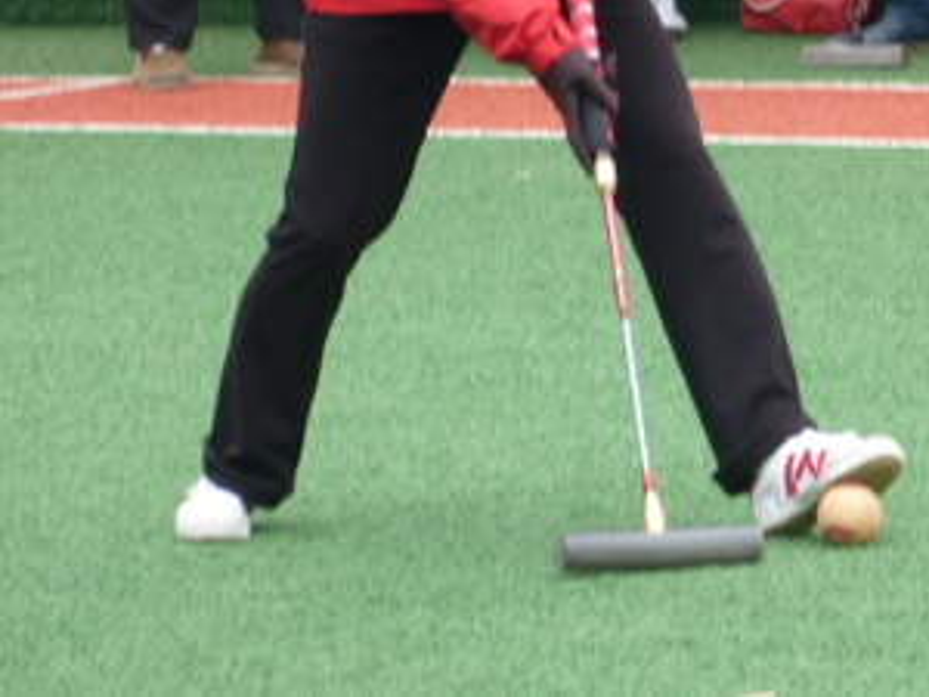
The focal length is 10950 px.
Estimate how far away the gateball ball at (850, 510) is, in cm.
1236.0
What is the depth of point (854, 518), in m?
12.322
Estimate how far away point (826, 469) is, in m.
12.333
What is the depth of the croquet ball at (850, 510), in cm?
1236.0
